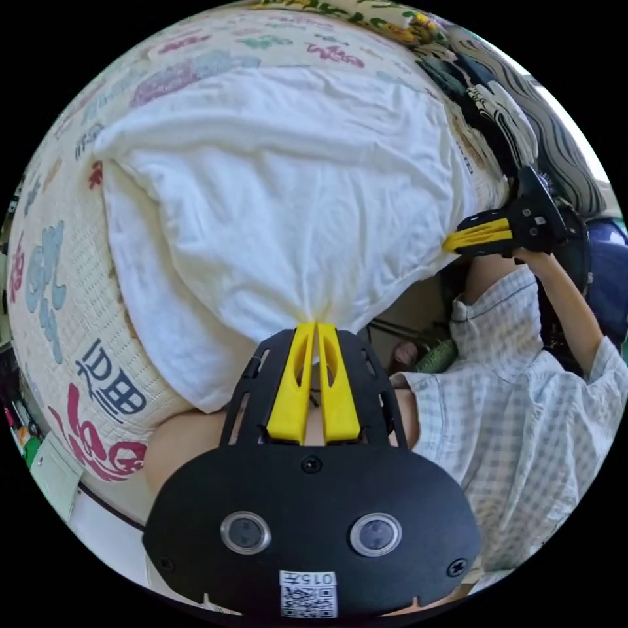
**Question:** Please verify whether the lens is less than 30 cm from the surface at 450,390.
**Answer:** Yep.

**Question:** Compute the depth of the surface at 274,358 in camera coordinates. [cm] Leave out the unit.
**Answer:** 9.1

**Question:** In this picture, how far from the camera is the surface at 203,309, in cm? Leave out the unit.
**Answer:** 14.1

**Question:** Give me the depth of the surface at 444,379. [cm] Leave out the unit.
**Answer:** 22.5

**Question:** Do you think the surface at 283,453 or the surface at 186,204 is closer to the camera?
**Answer:** surface at 283,453

**Question:** camera to the surface at 310,215 distance pls
[cm] Leave out the unit.
**Answer:** 15.6

